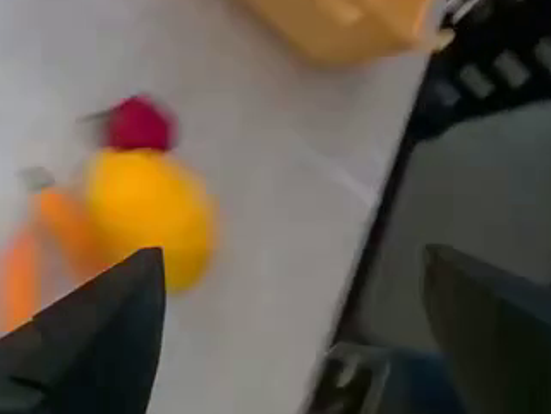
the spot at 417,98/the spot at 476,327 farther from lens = spot at 417,98
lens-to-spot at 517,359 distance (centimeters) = 7.7
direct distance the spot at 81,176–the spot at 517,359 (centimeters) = 21.8
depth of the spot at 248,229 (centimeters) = 30.5
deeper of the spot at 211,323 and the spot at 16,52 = spot at 211,323
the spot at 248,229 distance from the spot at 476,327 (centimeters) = 22.2
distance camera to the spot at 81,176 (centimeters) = 25.4
